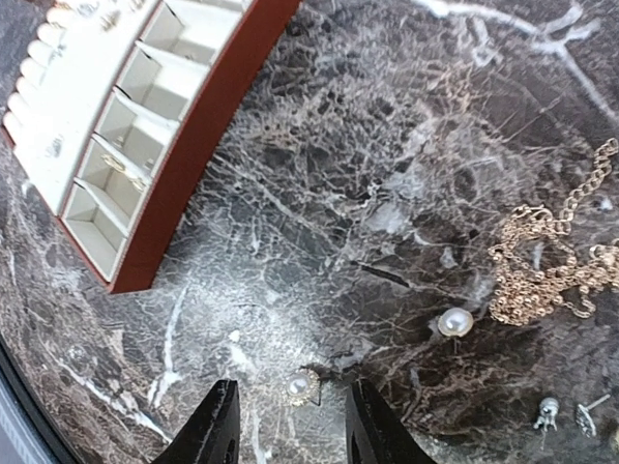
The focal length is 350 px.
1. If the image were flipped top to bottom before planning, on which side, left or right, would the marble appear?
right
2. If the photo is rotated 90 degrees clockwise, which ends up farther left: the pearl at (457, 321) or the marble?
the pearl
3. In a y-up frame laid over the photo, is the y component of the offset vector from the marble toward the pearl positive or negative?
negative
4. Counting everything to the gripper's right as seen by the camera, is the marble one of the things counted?
yes
